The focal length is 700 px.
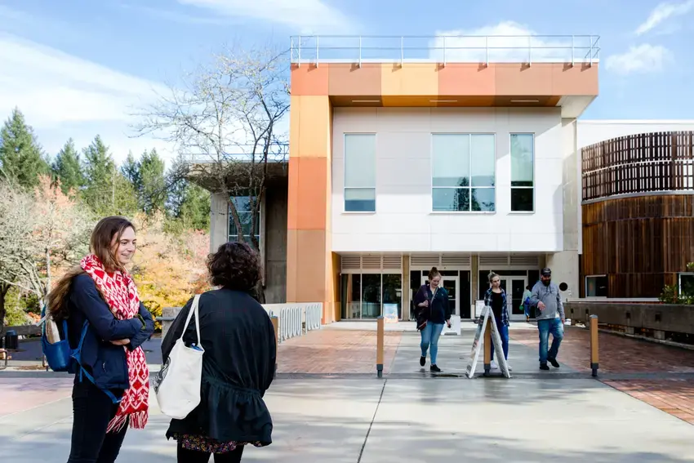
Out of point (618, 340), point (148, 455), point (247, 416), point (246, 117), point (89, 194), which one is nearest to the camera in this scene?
point (247, 416)

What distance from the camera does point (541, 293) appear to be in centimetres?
1242

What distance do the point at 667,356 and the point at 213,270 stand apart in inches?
539

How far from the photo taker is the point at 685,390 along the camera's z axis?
33.5 feet

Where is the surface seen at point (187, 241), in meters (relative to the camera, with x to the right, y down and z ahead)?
(-13.12, 0.81, 57.59)

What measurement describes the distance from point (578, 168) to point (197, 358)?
1292 inches

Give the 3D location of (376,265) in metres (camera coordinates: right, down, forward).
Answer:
(1.49, 1.72, 35.06)

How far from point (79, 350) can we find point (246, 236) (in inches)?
1333

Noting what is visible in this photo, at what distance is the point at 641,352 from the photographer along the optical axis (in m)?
15.8

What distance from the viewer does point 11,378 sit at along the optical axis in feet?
40.0

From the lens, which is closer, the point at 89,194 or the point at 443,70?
the point at 443,70

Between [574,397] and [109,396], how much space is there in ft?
24.1

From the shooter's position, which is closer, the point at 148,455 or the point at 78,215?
the point at 148,455

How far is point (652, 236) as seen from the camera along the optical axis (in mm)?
30281

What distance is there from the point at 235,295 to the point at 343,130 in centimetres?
2943

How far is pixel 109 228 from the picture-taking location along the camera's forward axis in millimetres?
4129

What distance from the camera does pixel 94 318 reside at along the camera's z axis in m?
3.84

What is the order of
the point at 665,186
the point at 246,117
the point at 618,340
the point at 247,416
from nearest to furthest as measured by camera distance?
1. the point at 247,416
2. the point at 618,340
3. the point at 665,186
4. the point at 246,117

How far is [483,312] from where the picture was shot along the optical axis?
11.8m

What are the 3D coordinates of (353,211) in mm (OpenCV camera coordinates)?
(320, -942, 32344)

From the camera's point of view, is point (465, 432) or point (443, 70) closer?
point (465, 432)

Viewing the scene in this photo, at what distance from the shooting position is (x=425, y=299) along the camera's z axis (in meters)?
12.3

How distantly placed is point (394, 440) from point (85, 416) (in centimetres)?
384
